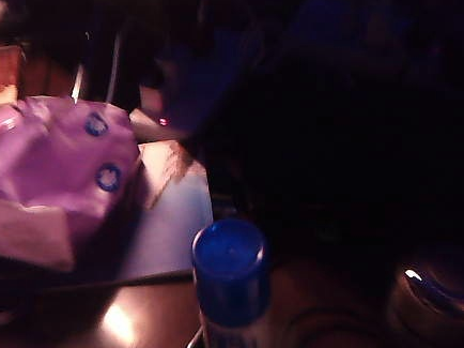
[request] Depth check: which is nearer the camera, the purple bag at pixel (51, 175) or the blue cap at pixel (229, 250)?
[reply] The blue cap
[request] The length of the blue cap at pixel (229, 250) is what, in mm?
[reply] 51 millimetres
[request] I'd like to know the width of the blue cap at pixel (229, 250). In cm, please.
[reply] 3.4 centimetres
